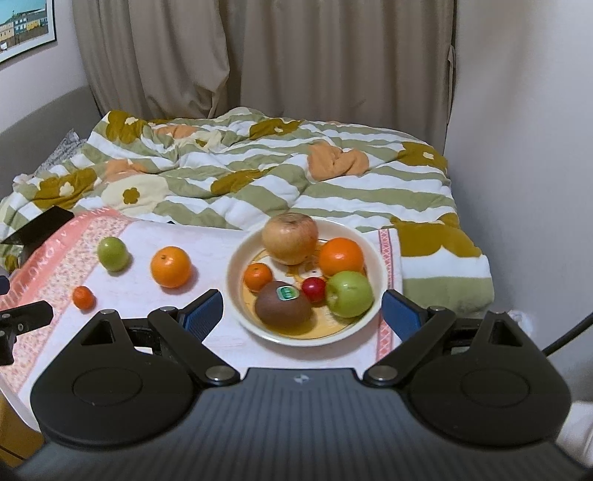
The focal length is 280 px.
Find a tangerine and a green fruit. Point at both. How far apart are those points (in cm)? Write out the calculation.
Tangerine: pixel (340, 254), depth ≈ 32.9 cm
Green fruit: pixel (348, 291), depth ≈ 28.2 cm
Gap across the image ≈ 3.4 cm
Depth gap = 32.9 - 28.2 = 4.7 cm
Distance = √(gap across the image² + depth gap²) = √(3.4² + 4.7²) = 5.8 cm
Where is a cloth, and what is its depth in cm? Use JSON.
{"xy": [65, 262], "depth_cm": 37.6}
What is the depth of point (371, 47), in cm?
109.1
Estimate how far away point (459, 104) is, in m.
0.983
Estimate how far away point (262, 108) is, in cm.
141.6
